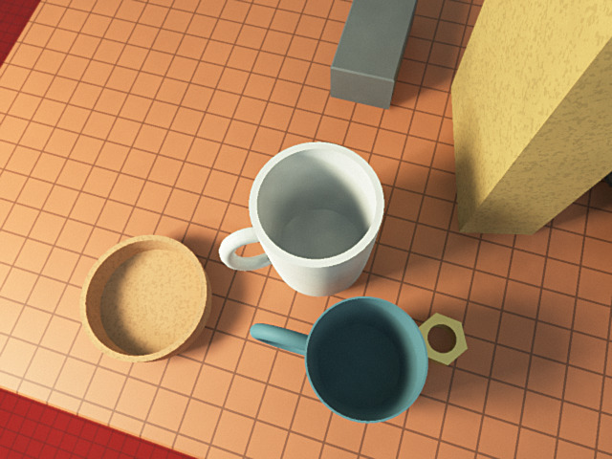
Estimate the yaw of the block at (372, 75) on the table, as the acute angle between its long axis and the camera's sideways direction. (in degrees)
73
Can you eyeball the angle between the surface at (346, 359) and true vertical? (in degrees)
90
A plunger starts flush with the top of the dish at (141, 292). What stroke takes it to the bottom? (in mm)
21
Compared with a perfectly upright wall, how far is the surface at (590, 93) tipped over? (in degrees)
0
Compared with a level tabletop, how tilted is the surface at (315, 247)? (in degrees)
0
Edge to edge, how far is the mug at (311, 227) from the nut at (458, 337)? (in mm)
57
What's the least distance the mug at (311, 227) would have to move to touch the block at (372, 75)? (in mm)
101
